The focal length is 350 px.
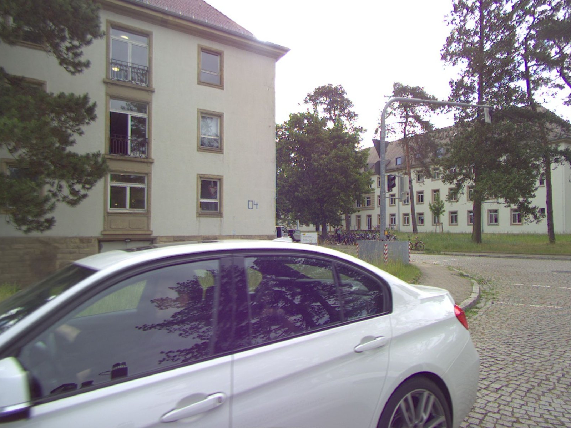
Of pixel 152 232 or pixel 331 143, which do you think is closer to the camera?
pixel 152 232

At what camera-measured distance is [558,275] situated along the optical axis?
1118 cm

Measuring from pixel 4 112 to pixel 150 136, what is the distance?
30.0ft

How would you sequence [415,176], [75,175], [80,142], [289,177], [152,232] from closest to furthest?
1. [75,175]
2. [80,142]
3. [152,232]
4. [289,177]
5. [415,176]

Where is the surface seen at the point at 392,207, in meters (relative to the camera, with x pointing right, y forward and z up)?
(19.42, 64.55, 1.11)

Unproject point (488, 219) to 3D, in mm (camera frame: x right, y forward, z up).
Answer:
(28614, 50105, -806)

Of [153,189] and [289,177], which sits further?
[289,177]

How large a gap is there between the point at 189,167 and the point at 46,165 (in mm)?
8563

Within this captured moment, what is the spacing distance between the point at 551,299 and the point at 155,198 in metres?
16.2

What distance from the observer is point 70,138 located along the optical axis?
13811 mm

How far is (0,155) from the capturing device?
569 inches

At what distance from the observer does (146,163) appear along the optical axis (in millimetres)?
17616

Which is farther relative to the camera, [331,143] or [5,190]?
[331,143]

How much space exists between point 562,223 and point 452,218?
14.1 metres

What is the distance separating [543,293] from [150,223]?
1595cm

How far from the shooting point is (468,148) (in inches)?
931

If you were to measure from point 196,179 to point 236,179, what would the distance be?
93.8 inches

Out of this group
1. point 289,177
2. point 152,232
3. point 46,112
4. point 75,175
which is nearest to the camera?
point 46,112

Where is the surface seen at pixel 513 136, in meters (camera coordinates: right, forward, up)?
(16.73, 26.15, 5.45)

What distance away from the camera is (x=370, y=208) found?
69.0 metres

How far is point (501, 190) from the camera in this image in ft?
68.4

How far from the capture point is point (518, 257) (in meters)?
17.1

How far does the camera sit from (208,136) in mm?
19832
